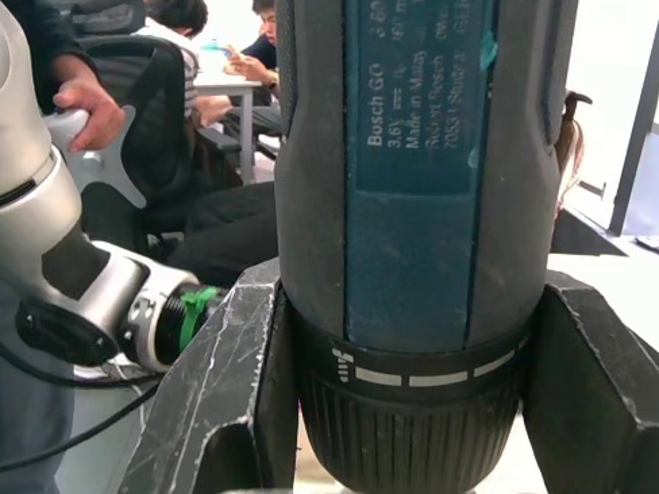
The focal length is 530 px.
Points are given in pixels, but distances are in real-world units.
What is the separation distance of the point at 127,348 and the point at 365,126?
31.3 cm

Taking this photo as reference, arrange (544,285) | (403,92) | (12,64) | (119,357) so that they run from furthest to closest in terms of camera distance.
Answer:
(119,357)
(12,64)
(544,285)
(403,92)

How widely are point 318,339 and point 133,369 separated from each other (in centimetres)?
31.5

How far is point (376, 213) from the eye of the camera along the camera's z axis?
0.062 meters

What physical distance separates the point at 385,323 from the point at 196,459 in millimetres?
26

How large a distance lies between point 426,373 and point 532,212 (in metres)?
0.025

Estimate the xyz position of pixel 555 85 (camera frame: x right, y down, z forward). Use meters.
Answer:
(0.027, -0.019, 0.060)

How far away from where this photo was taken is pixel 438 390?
72 millimetres

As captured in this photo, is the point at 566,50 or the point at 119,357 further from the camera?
the point at 119,357

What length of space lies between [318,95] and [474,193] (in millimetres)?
21

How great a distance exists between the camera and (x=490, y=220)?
6.1 centimetres

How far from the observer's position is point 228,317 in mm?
72

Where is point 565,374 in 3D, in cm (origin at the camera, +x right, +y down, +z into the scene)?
(3.2, 1.7, 7.0)

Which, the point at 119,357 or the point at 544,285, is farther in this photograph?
the point at 119,357

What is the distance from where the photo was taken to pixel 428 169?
5.9cm

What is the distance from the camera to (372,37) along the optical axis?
0.184 ft

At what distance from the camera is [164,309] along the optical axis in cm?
33.4

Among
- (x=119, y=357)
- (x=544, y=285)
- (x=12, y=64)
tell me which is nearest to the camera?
(x=544, y=285)

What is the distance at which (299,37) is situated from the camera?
0.060m

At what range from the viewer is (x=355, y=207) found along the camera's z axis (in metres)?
0.063

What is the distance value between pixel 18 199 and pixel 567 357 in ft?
0.973

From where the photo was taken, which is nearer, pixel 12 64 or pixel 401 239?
pixel 401 239

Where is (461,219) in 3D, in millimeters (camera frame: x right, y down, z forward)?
(15, -3, 61)
